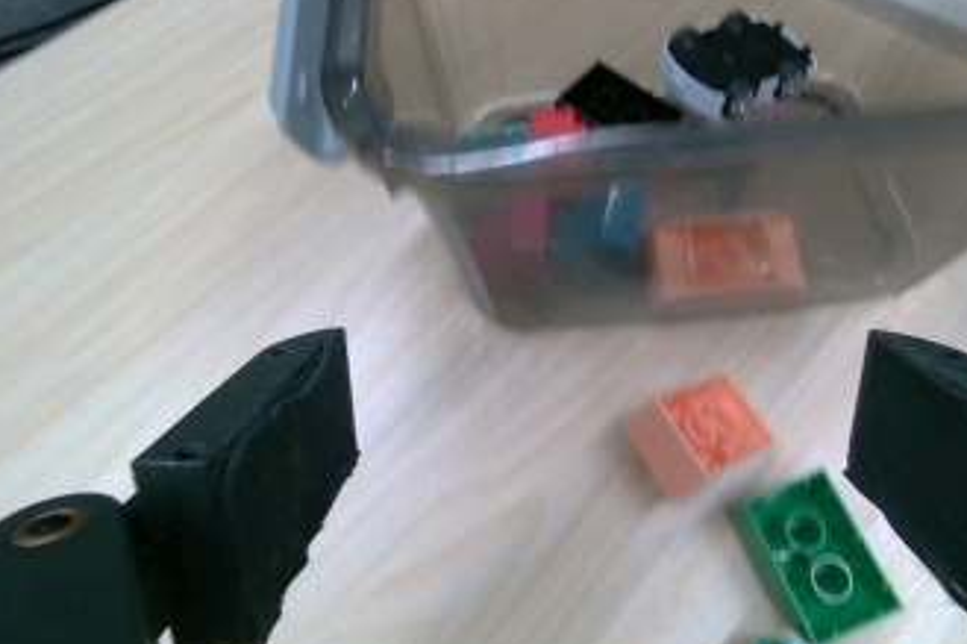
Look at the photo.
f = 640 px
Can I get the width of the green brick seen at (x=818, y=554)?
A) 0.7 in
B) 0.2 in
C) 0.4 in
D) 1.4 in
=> D
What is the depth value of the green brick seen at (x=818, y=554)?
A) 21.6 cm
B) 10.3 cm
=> A
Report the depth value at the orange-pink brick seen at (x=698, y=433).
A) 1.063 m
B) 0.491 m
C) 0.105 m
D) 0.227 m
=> D
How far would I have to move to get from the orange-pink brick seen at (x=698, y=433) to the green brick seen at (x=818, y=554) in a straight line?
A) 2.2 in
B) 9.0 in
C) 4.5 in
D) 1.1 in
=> A
